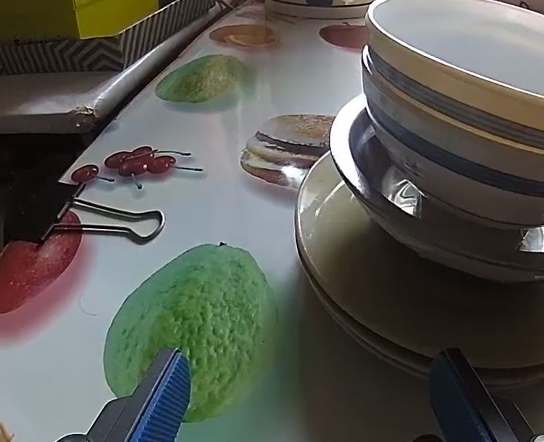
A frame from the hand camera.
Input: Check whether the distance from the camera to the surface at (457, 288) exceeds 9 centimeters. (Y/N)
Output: Y
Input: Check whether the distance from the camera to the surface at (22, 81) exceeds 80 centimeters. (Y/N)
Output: N
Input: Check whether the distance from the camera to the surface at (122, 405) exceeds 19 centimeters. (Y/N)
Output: N
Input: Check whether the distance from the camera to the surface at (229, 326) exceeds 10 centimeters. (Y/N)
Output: Y
